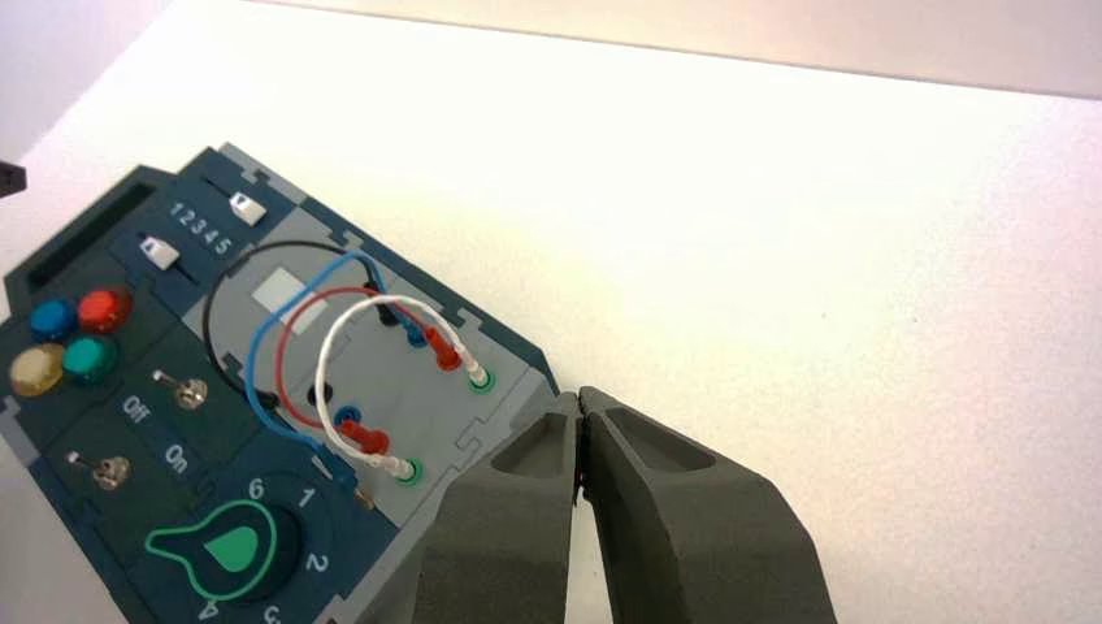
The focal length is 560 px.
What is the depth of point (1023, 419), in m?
0.31
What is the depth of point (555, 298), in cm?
39.7
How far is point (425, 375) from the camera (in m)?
0.29
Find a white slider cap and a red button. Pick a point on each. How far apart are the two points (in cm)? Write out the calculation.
White slider cap: at (246, 208), depth ≈ 34.7 cm
Red button: at (104, 304), depth ≈ 33.6 cm
Gap across the image ≈ 10.1 cm
Depth gap = 34.7 - 33.6 = 1.1 cm
Distance = √(gap across the image² + depth gap²) = √(10.1² + 1.1²) = 10.2 cm
